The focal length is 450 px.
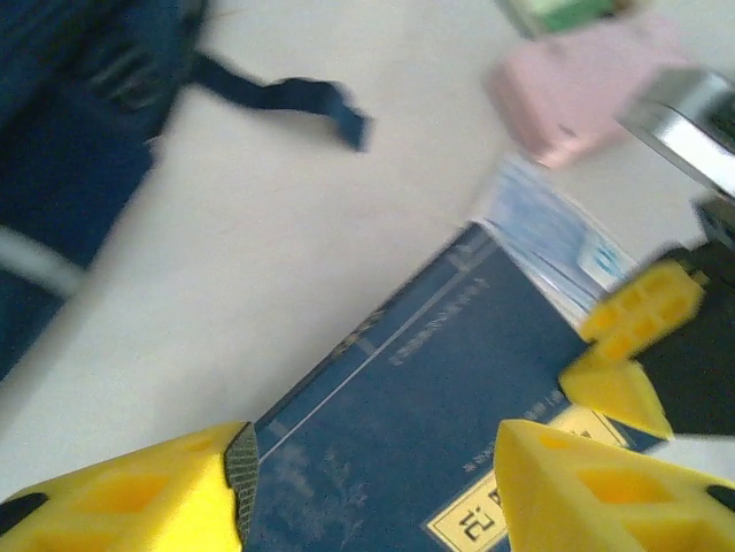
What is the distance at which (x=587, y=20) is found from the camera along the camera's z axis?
0.383 m

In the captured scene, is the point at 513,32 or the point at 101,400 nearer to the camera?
the point at 101,400

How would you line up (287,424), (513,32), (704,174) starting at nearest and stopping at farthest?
1. (704,174)
2. (287,424)
3. (513,32)

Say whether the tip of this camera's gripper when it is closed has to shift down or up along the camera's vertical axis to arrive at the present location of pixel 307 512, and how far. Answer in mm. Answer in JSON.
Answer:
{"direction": "down", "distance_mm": 67}

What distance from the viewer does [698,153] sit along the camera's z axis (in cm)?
14.4

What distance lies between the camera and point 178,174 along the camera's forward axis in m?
0.246

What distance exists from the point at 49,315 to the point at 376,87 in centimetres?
23.3

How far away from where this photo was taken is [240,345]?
0.773ft

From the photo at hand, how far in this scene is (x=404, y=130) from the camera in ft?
1.005

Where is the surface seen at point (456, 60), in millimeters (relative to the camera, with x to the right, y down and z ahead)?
(67, -162, 338)

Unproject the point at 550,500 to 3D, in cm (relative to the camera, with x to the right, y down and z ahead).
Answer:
(2.7, 3.4, 6.7)

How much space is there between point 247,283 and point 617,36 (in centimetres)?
35.8

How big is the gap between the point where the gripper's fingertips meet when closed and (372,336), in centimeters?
8.9

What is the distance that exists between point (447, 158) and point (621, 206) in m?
0.160

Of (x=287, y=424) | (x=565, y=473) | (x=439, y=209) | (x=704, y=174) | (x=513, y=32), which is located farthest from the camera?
(x=513, y=32)

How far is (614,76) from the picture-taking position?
35.2 centimetres

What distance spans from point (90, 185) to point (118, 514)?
0.186 m

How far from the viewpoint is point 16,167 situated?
187mm

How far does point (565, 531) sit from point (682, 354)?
0.396 ft

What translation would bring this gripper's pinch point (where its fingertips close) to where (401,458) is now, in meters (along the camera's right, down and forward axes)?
(0.013, 0.043, 0.100)

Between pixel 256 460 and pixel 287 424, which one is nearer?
pixel 256 460

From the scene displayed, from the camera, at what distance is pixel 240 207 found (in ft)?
0.833

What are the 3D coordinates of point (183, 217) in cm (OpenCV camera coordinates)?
(-9.9, -3.1, 24.2)

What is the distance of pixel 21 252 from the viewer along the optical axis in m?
0.178

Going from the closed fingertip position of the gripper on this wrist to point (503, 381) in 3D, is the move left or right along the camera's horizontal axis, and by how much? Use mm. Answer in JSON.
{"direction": "right", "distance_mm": 56}

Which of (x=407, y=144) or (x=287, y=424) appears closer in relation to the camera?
(x=287, y=424)

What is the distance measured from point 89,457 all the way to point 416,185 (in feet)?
0.764
